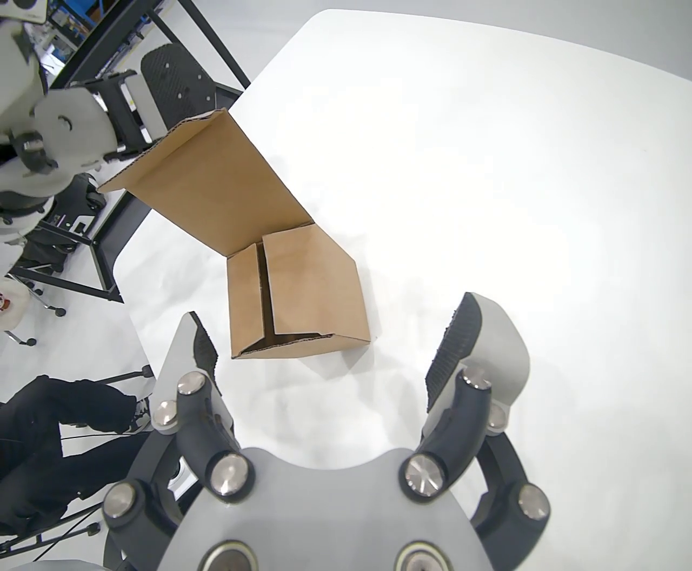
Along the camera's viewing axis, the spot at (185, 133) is 12.5 centimeters out.
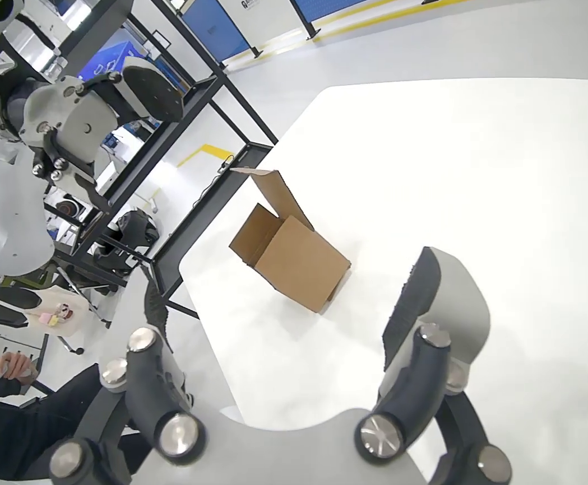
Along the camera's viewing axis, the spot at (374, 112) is 50.6 centimeters out.
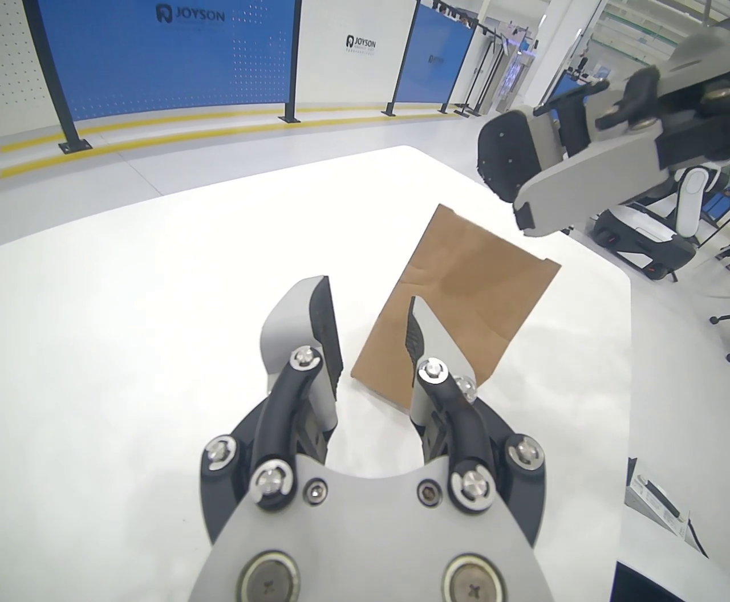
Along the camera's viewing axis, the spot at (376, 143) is 249.1 centimeters out.
